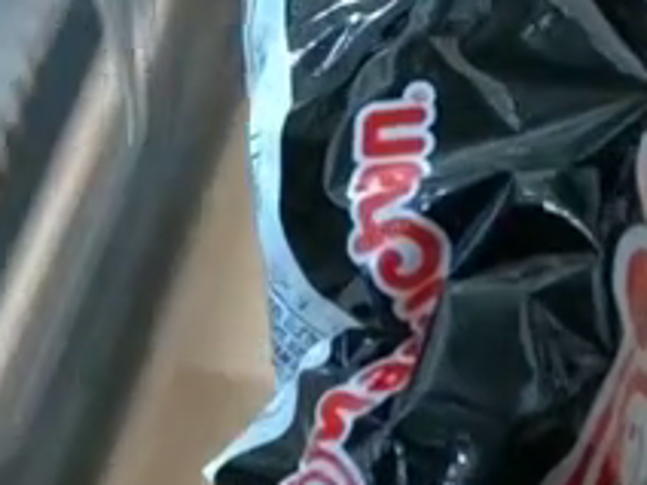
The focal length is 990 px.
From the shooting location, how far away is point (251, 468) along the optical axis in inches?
3.16

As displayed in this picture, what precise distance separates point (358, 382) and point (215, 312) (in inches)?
5.90

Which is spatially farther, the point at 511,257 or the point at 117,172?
the point at 117,172

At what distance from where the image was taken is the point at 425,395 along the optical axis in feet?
0.23

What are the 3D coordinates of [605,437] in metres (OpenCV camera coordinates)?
(0.021, 0.015, 0.072)

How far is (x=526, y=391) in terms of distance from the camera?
70 millimetres

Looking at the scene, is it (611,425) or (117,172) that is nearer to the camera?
(611,425)

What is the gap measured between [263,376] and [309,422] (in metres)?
0.14

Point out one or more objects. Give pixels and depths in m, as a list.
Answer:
- dark Maruchan packet (486,184): 0.075 m

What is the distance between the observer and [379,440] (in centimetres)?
7.2

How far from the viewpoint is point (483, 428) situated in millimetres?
69

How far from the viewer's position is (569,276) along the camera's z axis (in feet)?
0.24

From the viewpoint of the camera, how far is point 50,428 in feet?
0.72

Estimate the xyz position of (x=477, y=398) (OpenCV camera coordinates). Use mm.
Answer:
(11, 11, 70)

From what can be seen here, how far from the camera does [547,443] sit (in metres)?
0.07

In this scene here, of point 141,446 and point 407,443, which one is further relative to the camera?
point 141,446

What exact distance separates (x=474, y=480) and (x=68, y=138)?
0.20 m

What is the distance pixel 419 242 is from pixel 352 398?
0.51 inches
